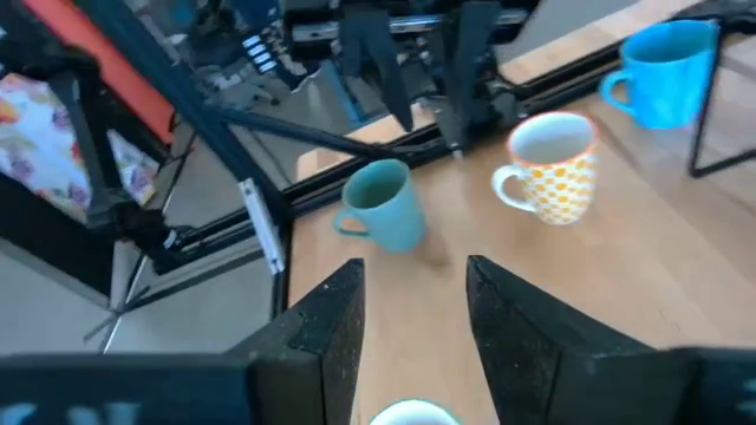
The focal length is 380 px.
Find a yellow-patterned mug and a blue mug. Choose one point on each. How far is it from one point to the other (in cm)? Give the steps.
Yellow-patterned mug: at (552, 139), depth: about 41.6 cm
Blue mug: at (397, 202), depth: about 45.0 cm
Difference across the image: about 18.0 cm
Depth difference = 45.0 - 41.6 = 3.4 cm
Straight-line distance = sqrt(difference across the image^2 + depth difference^2) = sqrt(18.0^2 + 3.4^2) = 18.3 cm
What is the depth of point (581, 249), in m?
0.41
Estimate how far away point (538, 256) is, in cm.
42.8
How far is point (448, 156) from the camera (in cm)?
60.6
